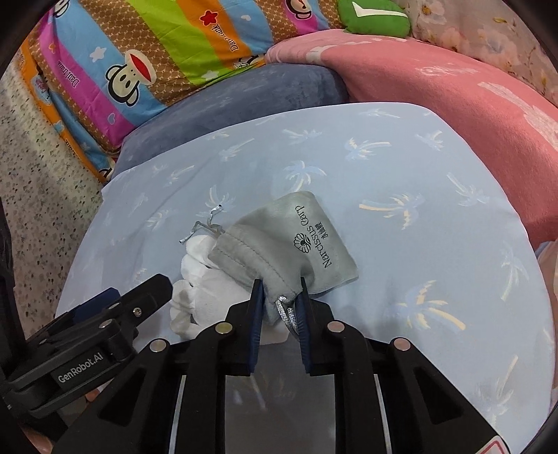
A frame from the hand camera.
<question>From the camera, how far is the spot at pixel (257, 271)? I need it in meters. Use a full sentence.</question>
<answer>The spot at pixel (257, 271) is at a depth of 0.118 m.</answer>
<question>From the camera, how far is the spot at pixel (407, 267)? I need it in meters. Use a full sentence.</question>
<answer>The spot at pixel (407, 267) is at a depth of 0.127 m.</answer>
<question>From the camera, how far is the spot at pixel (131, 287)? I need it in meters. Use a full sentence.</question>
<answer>The spot at pixel (131, 287) is at a depth of 0.181 m.</answer>
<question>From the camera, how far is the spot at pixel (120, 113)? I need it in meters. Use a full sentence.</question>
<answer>The spot at pixel (120, 113) is at a depth of 0.535 m.</answer>
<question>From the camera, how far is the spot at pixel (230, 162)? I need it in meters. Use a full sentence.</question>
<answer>The spot at pixel (230, 162) is at a depth of 0.251 m.</answer>
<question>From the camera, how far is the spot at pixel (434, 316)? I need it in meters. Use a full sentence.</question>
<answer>The spot at pixel (434, 316) is at a depth of 0.103 m.</answer>
